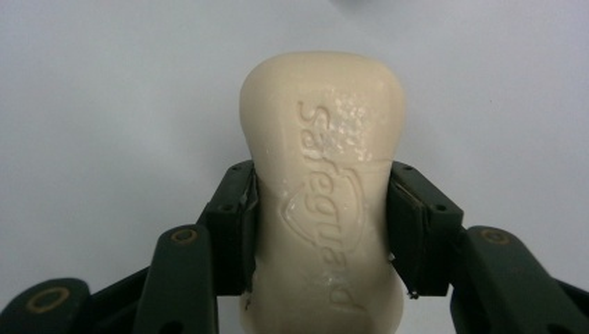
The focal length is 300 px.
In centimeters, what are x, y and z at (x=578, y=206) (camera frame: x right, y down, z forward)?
(17.8, 2.4, 18.7)

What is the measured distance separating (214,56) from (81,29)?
7.5 cm

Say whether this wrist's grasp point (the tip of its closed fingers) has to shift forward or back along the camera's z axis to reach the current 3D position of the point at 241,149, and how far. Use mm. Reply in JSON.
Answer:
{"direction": "forward", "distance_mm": 57}

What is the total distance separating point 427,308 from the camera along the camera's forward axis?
0.555 feet

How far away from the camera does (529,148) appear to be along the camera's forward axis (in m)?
0.19

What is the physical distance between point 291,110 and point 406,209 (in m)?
0.04

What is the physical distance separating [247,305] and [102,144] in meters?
0.13

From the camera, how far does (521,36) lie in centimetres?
19.9

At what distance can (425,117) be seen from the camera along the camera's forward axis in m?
0.18

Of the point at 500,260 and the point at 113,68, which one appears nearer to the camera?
the point at 500,260

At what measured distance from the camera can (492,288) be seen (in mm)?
55

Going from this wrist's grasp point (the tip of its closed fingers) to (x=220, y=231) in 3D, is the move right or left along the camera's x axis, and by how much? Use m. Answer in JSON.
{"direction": "left", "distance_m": 0.027}

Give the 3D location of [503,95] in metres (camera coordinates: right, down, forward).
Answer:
(0.135, -0.046, 0.191)

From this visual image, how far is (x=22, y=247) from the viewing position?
15.1 centimetres

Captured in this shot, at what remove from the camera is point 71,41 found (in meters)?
0.17

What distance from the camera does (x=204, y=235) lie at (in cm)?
7.0

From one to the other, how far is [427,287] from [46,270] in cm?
17.6

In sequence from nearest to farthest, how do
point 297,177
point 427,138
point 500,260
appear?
point 500,260 → point 297,177 → point 427,138

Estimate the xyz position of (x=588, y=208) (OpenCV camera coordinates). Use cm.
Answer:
(18.5, 2.5, 18.8)

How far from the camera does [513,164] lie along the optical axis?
0.609 feet

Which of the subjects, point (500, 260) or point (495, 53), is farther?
point (495, 53)

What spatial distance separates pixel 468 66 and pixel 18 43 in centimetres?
26.3

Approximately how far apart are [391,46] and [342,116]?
0.429 feet

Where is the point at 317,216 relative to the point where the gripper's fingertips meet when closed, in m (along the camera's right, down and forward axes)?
(-0.003, 0.005, -0.032)

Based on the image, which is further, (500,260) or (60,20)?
(60,20)

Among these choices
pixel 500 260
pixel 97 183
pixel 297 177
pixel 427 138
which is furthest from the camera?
pixel 427 138

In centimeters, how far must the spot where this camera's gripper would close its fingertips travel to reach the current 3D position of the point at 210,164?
7.8
